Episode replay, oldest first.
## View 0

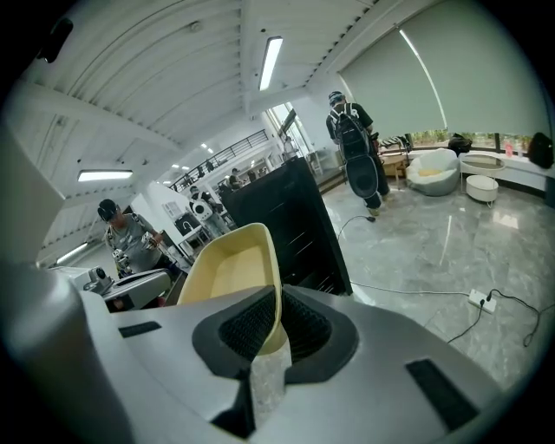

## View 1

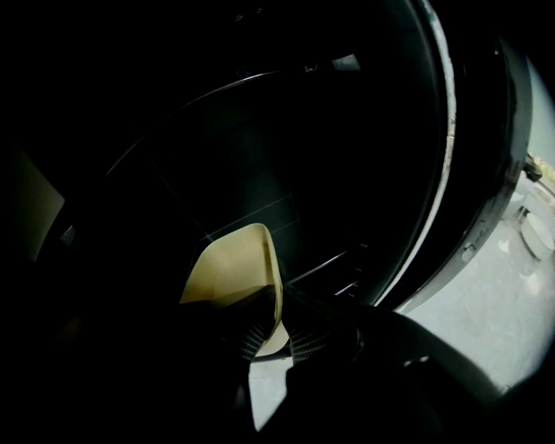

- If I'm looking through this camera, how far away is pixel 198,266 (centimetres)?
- 16.1 centimeters
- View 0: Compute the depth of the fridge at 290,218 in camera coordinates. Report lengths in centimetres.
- 71.3 centimeters
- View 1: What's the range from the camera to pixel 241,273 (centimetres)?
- 17.4 centimeters
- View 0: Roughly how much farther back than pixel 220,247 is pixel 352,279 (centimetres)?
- 80.6 centimeters
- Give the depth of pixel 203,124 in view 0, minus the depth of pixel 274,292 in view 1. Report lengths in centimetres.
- 235.5 centimeters
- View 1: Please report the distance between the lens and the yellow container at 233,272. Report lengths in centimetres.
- 18.0 centimeters
